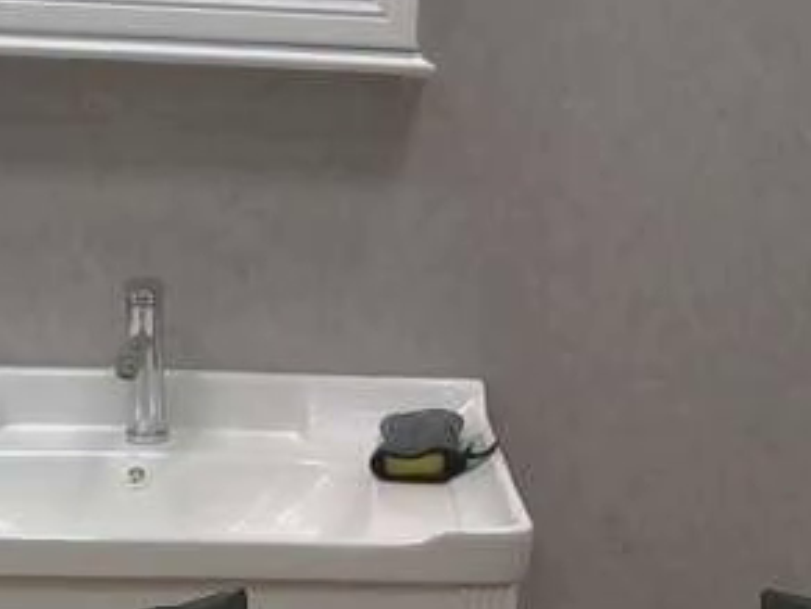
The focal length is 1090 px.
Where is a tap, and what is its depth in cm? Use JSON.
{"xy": [143, 351], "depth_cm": 124.7}
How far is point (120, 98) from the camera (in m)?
1.281
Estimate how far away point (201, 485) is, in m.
1.244
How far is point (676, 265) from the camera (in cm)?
137.8
